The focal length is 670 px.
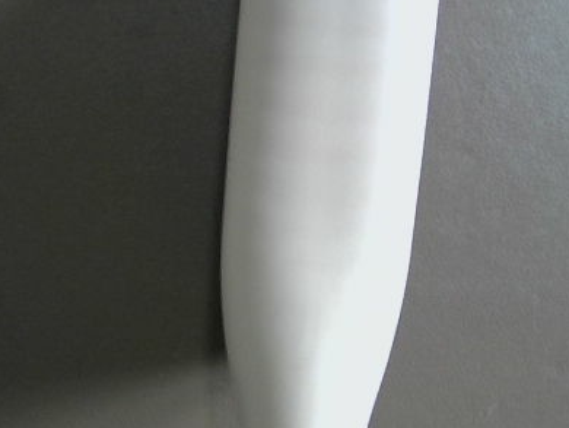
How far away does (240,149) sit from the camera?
0.548 ft

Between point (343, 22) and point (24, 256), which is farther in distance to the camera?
point (24, 256)

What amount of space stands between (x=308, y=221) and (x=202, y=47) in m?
0.07

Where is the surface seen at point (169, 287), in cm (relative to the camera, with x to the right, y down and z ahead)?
(-3.3, 2.1, 19.3)

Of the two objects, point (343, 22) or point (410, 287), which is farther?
point (410, 287)

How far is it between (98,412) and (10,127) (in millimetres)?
86

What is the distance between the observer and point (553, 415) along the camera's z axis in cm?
20.6

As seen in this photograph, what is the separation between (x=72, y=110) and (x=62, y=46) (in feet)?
0.06

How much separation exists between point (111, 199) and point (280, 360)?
71mm

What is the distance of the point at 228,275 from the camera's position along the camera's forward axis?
167 mm

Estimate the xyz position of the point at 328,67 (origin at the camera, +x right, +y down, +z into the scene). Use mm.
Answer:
(11, -35, 160)

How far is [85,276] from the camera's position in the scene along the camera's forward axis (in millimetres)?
191

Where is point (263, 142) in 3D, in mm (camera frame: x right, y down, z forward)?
(-5, -17, 163)

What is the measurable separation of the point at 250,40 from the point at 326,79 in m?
0.02

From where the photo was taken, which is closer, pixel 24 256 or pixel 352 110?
pixel 352 110

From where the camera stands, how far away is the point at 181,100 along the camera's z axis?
19.0 cm

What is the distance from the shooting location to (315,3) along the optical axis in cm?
16.1

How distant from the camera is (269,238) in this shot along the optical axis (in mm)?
159

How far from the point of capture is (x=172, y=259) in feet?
0.63

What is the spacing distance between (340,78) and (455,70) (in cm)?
5.2

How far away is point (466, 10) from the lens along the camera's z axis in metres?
0.20
